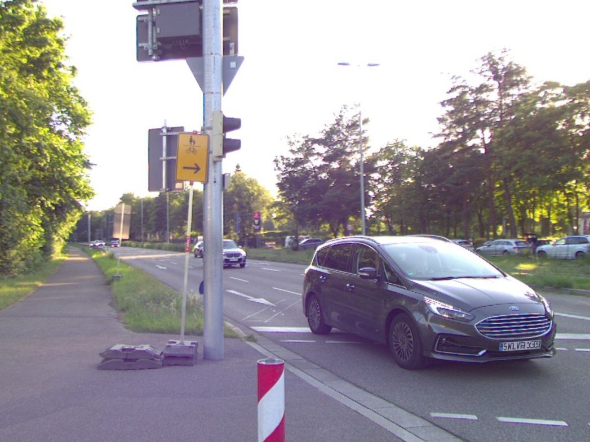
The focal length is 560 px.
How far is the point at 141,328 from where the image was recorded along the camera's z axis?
9721 millimetres

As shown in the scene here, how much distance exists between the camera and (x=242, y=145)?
736 cm

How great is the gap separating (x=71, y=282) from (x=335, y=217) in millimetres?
36471

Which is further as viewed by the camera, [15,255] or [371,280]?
[15,255]

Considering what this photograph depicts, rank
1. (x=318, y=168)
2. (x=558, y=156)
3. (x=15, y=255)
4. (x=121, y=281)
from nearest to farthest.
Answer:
(x=121, y=281) < (x=15, y=255) < (x=558, y=156) < (x=318, y=168)

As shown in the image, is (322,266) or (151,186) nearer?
(151,186)

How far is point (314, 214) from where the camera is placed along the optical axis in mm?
56094

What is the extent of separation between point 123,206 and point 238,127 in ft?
46.9

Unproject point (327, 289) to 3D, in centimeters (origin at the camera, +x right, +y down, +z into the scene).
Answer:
(51, 108, 928)

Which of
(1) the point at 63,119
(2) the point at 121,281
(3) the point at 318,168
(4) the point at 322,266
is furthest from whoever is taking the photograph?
(3) the point at 318,168

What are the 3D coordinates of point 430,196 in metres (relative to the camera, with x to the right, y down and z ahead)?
(16.63, -2.91, 72.51)

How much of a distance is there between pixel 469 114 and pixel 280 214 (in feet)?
82.9

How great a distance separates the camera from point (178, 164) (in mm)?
7319

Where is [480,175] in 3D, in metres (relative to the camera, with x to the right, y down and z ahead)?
(22.53, -5.30, 72.54)

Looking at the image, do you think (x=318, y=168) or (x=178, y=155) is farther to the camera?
(x=318, y=168)

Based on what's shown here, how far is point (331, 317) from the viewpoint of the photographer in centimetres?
917

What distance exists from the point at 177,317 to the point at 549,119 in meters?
51.8

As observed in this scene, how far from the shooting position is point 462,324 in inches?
257

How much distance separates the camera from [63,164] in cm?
2494

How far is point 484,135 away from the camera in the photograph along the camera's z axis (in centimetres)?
6169

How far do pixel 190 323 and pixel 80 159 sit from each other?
2184 centimetres

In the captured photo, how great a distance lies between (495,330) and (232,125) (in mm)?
3962

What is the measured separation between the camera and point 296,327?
10.2 m
